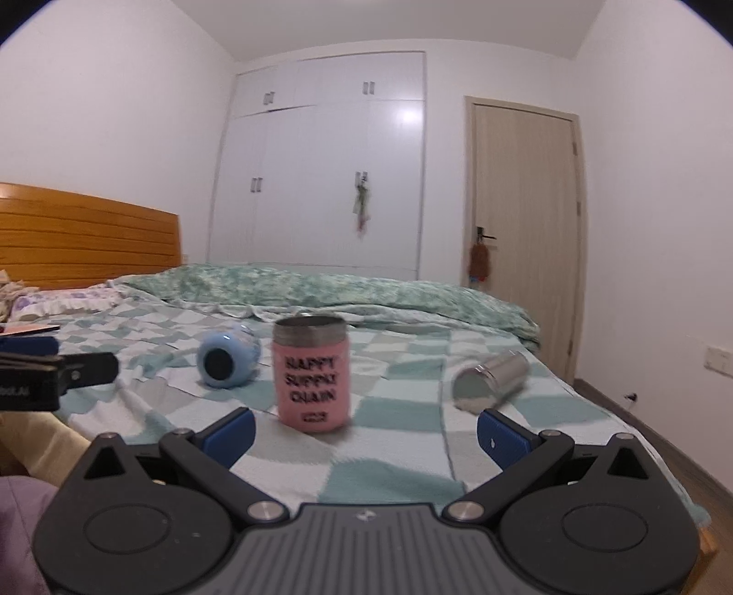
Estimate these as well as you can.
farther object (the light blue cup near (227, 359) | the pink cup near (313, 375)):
The light blue cup
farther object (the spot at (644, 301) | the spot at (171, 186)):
The spot at (171, 186)
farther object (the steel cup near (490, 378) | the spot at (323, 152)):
The spot at (323, 152)
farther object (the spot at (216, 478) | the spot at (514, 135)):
The spot at (514, 135)
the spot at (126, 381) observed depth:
37.2 centimeters
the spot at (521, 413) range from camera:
38.2 centimeters
